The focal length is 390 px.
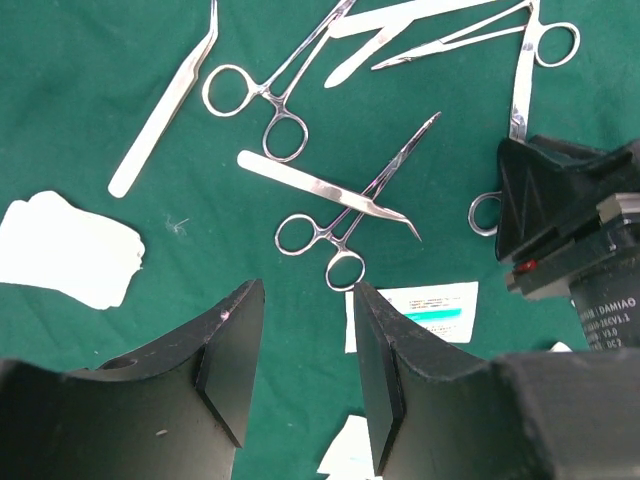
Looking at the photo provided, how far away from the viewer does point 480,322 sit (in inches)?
11.27

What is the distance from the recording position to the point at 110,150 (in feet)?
0.721

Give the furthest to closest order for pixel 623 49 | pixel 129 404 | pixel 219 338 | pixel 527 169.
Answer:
1. pixel 623 49
2. pixel 527 169
3. pixel 219 338
4. pixel 129 404

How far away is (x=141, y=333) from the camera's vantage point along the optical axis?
0.848 feet

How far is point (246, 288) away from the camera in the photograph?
133 millimetres

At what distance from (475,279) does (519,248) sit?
0.074 meters

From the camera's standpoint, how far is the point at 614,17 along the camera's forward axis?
0.228 m

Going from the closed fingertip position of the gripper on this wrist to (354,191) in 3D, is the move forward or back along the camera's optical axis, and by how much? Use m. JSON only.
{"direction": "forward", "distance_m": 0.095}

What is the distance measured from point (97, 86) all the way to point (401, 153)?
0.573 feet

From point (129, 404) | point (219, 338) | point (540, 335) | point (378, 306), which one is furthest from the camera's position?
point (540, 335)

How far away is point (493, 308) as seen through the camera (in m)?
0.284

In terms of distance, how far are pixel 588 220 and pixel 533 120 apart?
115 mm

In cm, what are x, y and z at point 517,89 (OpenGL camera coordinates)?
(11.8, 9.5, -23.5)

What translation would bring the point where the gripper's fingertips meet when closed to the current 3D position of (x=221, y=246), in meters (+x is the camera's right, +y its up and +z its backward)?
(-0.058, 0.016, -0.097)

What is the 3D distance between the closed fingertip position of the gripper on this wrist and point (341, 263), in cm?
11.1

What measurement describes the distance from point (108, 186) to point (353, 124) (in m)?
0.148

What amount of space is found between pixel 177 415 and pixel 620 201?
149 mm

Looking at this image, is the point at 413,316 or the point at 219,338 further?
the point at 413,316

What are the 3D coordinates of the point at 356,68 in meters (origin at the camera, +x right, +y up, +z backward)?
(0.019, 0.101, -0.221)

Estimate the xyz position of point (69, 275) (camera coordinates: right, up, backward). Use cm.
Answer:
(-15.3, -1.8, -23.3)

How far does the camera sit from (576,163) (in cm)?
17.1

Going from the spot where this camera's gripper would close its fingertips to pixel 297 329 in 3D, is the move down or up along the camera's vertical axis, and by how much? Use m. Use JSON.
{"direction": "down", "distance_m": 0.042}

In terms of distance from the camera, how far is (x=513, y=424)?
30mm

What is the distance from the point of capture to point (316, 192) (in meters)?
0.240

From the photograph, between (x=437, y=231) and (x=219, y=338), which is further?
(x=437, y=231)

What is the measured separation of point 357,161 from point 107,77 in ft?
0.477
